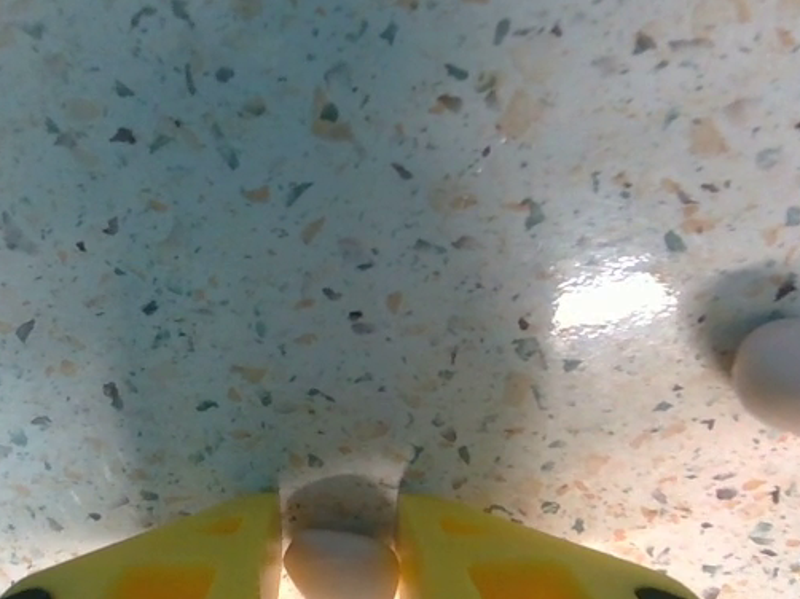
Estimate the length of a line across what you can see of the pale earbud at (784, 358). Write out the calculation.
Real size ≈ 1.3 cm
Edges: (784, 319), (784, 429)
Size in the image = 429 − 319 = 110 px
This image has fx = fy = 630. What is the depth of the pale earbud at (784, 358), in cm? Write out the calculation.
Distance = focal length × real size / size in the image = 630 × 1.3 / 110 = 7.4 cm
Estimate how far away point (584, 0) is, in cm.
6.1
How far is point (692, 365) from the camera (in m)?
0.08
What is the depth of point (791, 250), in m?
0.07
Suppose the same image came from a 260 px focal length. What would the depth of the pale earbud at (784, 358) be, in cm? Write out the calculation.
Distance = focal length × real size / size in the image = 260 × 1.3 / 110 = 3.1 cm
